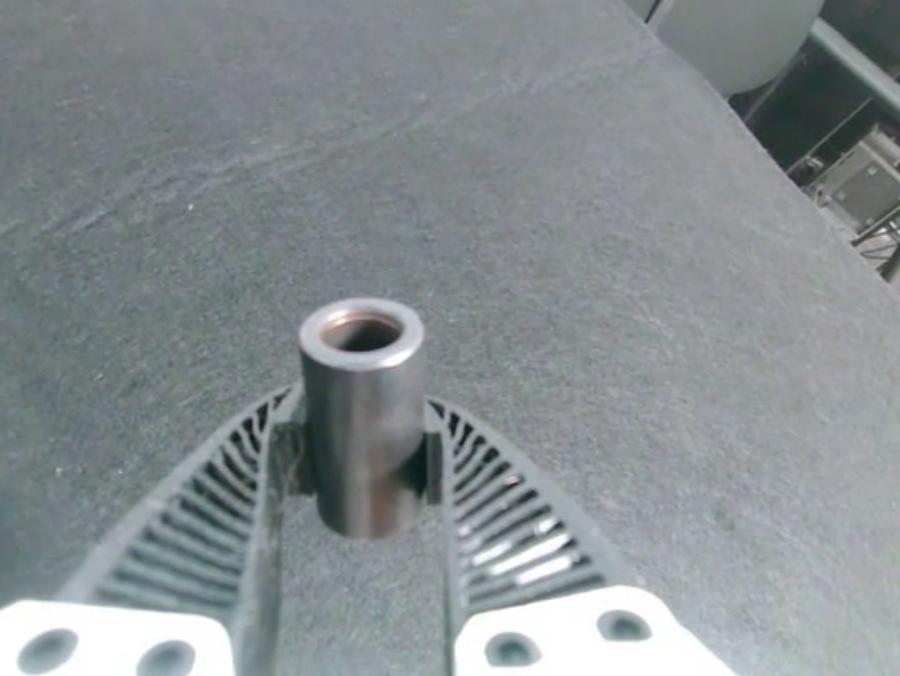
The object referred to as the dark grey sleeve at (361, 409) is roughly 44mm long.
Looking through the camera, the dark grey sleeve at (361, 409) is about 116mm away.
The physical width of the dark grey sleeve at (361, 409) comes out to 20mm.
